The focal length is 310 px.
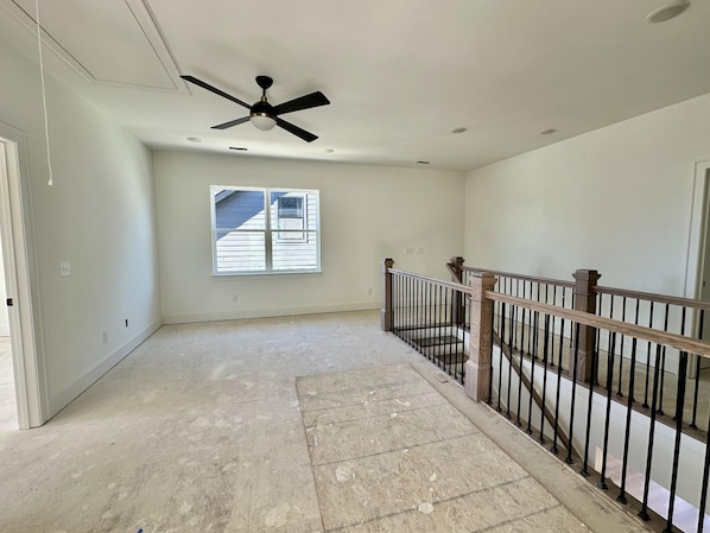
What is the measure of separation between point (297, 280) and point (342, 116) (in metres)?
2.95

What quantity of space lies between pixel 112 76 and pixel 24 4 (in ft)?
2.52

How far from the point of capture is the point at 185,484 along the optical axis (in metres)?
1.74

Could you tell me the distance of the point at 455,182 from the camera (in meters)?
6.14

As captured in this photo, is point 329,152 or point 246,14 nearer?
point 246,14

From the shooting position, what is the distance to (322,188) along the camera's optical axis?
5422mm

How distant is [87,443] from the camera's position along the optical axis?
211 centimetres

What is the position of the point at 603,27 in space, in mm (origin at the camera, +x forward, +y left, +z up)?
(1919, -1547, 1487)

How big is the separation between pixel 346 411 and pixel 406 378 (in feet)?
2.62

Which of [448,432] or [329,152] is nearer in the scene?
[448,432]

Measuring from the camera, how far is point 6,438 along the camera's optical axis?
2.15 m

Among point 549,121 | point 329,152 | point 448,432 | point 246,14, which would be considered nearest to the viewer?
point 246,14

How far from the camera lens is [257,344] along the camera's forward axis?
3.96m

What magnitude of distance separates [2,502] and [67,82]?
2978 millimetres

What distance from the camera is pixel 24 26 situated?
1888 mm

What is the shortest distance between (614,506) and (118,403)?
11.2 feet

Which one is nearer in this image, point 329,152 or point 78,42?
point 78,42

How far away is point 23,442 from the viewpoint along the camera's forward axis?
6.95 feet

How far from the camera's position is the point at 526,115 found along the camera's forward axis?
3308 millimetres

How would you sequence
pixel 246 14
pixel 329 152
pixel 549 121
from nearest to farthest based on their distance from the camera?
pixel 246 14 → pixel 549 121 → pixel 329 152

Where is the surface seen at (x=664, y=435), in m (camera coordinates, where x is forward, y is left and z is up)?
(2.40, -2.36, -1.28)

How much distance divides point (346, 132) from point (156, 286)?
361cm

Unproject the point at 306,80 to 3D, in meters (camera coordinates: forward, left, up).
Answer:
(2.54, 0.40, 1.54)
